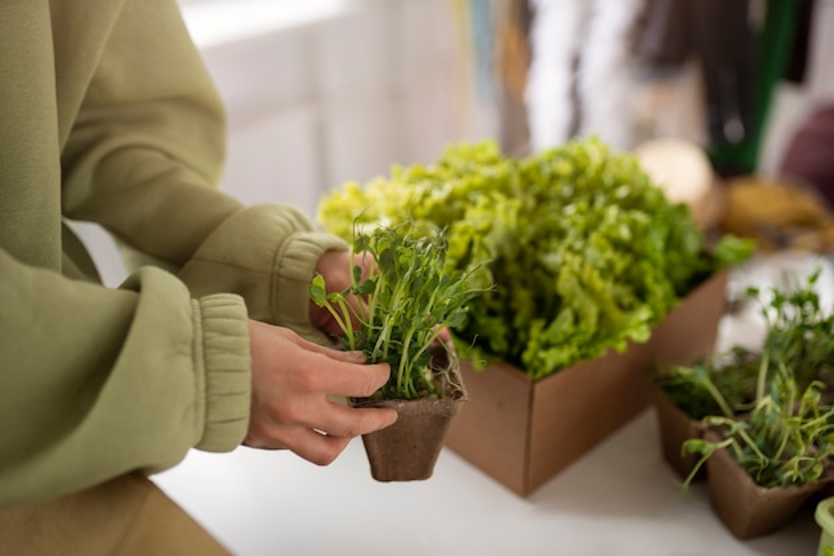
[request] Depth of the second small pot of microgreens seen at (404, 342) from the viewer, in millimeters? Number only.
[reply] 872
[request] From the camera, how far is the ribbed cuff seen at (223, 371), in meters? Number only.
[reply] 0.782
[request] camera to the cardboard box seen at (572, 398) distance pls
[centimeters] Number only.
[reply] 106.0
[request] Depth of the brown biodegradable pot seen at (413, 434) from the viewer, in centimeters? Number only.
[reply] 88.8
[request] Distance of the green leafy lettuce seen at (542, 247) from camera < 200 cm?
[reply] yes
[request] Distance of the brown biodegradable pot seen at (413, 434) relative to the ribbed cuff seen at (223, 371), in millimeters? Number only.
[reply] 168
